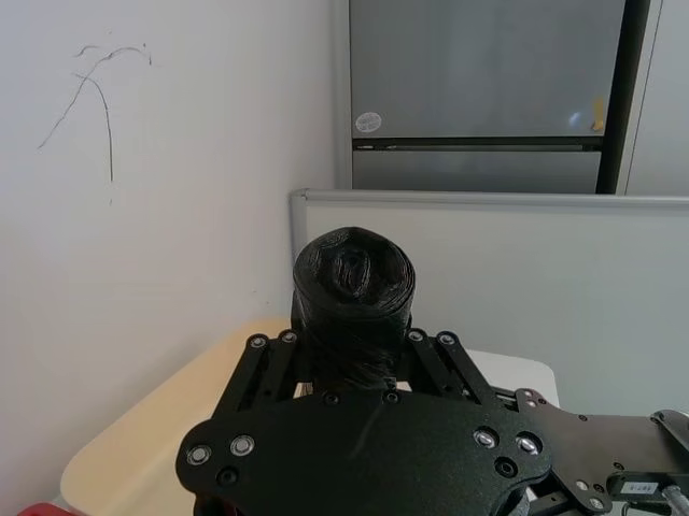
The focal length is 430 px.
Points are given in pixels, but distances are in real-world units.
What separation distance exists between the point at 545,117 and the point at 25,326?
3.486ft

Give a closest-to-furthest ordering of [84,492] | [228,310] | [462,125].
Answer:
[84,492] → [228,310] → [462,125]

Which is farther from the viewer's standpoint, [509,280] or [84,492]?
[509,280]

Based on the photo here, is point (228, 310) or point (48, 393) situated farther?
point (228, 310)

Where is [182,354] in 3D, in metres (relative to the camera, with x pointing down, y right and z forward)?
(0.138, -0.235, 0.618)

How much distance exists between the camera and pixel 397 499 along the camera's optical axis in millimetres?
94

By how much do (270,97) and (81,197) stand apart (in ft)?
1.356

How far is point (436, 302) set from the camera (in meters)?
0.826

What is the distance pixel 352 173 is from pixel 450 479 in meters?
1.071

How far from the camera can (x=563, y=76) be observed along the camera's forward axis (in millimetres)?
968

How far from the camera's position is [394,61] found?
1043 mm

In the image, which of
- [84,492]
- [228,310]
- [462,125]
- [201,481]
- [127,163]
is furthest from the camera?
[462,125]

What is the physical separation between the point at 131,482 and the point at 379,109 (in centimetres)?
94.0

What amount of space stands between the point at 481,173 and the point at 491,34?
31.9cm

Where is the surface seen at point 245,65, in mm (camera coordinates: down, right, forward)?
(-308, -154, 666)

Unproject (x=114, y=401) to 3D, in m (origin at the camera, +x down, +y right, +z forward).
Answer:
(0.170, -0.273, 0.502)

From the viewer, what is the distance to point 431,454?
0.105m

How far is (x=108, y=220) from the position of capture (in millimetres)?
467

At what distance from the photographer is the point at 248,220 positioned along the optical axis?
0.732m

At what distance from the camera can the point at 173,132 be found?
0.540 metres

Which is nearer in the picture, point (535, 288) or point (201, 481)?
point (201, 481)

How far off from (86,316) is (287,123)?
518mm

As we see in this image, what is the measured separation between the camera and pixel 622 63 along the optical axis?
94.8 centimetres
